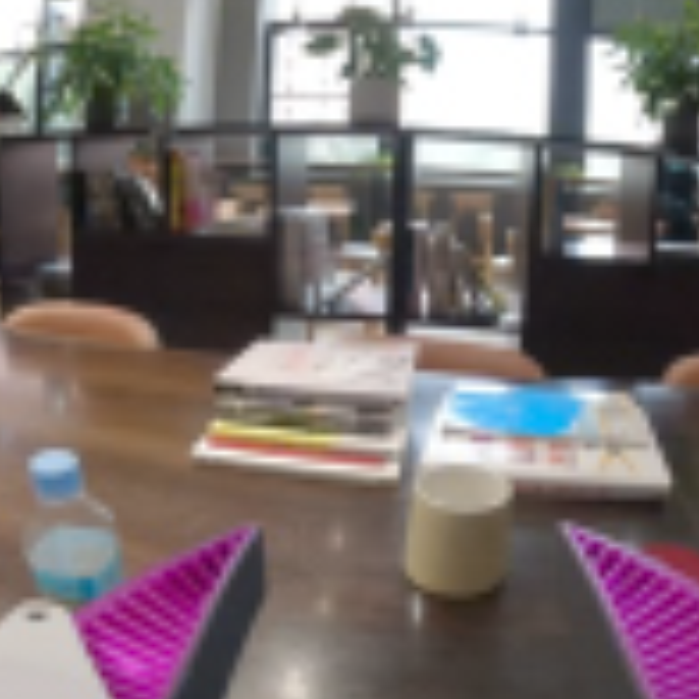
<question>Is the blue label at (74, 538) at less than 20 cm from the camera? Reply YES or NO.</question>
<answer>NO.</answer>
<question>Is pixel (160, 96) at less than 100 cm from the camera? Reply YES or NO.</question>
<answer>NO.</answer>
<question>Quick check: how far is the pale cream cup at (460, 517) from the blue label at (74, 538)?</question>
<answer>They're about 27.6 cm apart.</answer>
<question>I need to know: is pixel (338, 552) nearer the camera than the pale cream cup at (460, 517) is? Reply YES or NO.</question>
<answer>NO.</answer>
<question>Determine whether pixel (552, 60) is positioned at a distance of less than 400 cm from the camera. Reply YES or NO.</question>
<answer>NO.</answer>
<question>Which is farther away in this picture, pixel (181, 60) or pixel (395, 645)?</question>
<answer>Pixel (181, 60), I'd say.</answer>
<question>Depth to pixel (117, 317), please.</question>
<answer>119.6 cm.</answer>
